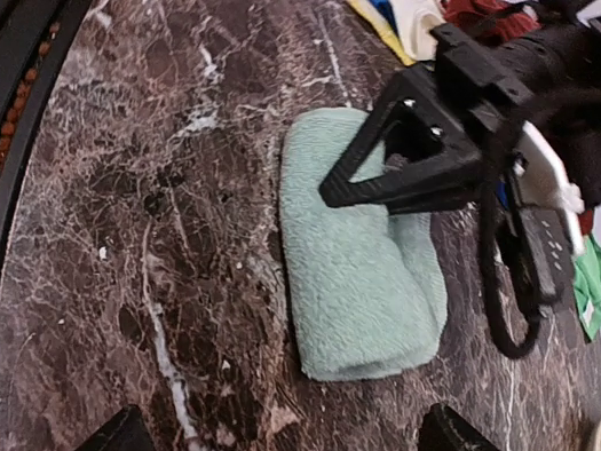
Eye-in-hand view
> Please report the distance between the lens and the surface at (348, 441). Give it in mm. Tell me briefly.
The z-distance from the camera to the surface at (348, 441) is 178 mm.
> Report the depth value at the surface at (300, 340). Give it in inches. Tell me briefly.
From where the picture was taken, the surface at (300, 340) is about 6.7 in away.
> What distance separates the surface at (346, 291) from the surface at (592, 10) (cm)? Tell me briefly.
The estimated distance from the surface at (592, 10) to the surface at (346, 291) is 83.2 cm.
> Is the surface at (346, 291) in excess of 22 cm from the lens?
no
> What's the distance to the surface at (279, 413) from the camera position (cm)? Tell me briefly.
The surface at (279, 413) appears at a camera distance of 16.5 cm.
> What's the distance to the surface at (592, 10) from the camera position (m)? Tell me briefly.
Looking through the camera, the surface at (592, 10) is about 0.558 m away.
